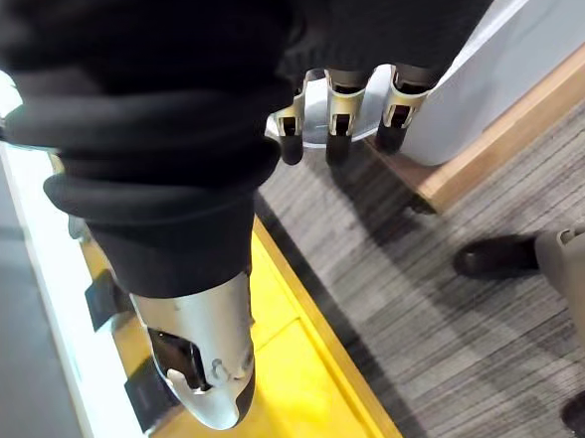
the spot at (102, 201) camera distance: 5cm.
sensor-to-spot at (416, 369) distance: 55cm.
the spot at (416, 369)–the spot at (413, 337) distance: 6cm.
the spot at (364, 155) distance from lens: 64cm.
lens-to-spot at (203, 319) distance: 7cm.
the spot at (173, 304) camera distance: 6cm.
viewer distance to the spot at (186, 385): 8cm.
